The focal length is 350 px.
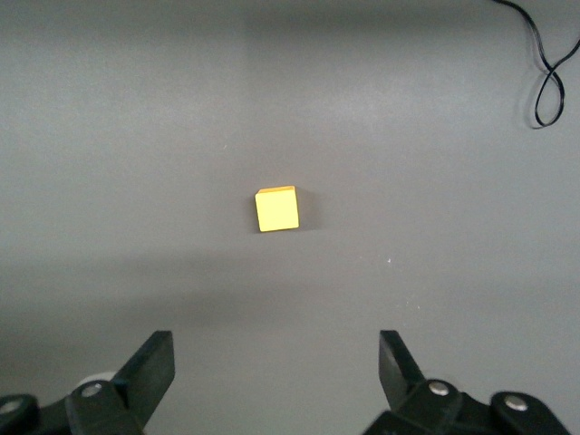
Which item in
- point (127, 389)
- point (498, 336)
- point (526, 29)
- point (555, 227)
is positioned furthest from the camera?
point (498, 336)

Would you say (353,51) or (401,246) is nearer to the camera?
(353,51)

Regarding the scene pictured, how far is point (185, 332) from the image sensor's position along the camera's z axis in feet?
1.759

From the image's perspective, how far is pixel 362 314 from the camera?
0.528 m

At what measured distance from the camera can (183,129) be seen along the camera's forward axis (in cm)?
48.1

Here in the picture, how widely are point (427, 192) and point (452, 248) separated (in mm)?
93

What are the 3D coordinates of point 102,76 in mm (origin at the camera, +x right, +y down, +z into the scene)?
(-256, -192, 470)

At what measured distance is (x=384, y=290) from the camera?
521mm

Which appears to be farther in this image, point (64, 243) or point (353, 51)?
point (64, 243)

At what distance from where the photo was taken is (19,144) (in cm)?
48.7

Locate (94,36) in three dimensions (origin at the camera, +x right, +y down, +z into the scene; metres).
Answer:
(-0.262, -0.242, 0.461)

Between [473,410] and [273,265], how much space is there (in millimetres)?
423

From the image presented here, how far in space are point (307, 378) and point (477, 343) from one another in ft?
0.877

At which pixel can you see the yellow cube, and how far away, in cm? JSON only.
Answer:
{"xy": [276, 208], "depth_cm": 44.8}

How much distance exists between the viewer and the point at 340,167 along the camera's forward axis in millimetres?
489

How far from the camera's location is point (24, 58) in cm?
46.6

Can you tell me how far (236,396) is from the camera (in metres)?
0.556

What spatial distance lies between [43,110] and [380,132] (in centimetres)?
46.3
